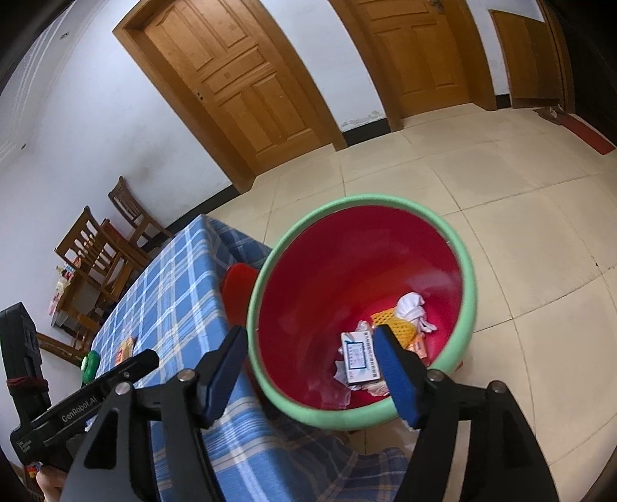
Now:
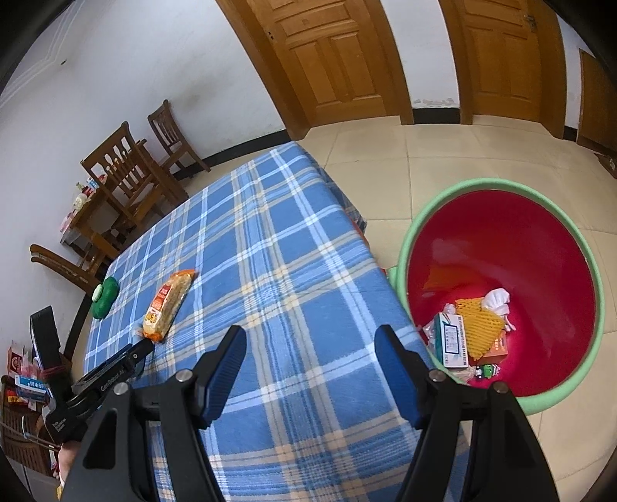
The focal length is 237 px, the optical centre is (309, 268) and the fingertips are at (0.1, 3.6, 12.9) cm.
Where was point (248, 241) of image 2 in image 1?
[163, 310]
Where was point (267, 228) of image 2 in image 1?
[172, 298]
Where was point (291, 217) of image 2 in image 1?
[184, 287]
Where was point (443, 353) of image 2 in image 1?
[347, 371]
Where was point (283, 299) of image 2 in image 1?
[173, 348]
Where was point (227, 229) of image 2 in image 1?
[154, 302]
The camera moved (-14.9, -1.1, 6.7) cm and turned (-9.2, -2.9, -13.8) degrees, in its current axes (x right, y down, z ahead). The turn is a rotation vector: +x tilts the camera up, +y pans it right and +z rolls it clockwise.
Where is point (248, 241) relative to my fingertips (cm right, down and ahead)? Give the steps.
Match in image 1: (163, 310)
Lens distortion: too large to triangulate
Estimated depth ≈ 26.7 cm
Right of the camera = (x - centre x) · depth / focal length = (248 - 309) · 26.7 / 237 = -6.9 cm
Down from the camera = (y - centre y) · depth / focal length = (241 - 268) · 26.7 / 237 = -3.0 cm
Offset = (right, down, depth) - fingertips = (-6.9, -3.0, 26.7) - (0.1, 3.6, 12.9) = (-7.0, -6.6, 13.8) cm
Would closing now pinch that exact spot? no
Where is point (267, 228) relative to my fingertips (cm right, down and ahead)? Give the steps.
Match in image 1: (172, 298)
Lens distortion: too large to triangulate
Estimated depth ≈ 27.0 cm
Right of the camera = (x - centre x) · depth / focal length = (267 - 309) · 27.0 / 237 = -4.8 cm
Down from the camera = (y - centre y) · depth / focal length = (228 - 268) · 27.0 / 237 = -4.6 cm
Offset = (right, down, depth) - fingertips = (-4.8, -4.6, 27.0) - (0.1, 3.6, 12.9) = (-4.9, -8.2, 14.1) cm
Would closing now pinch that exact spot? no
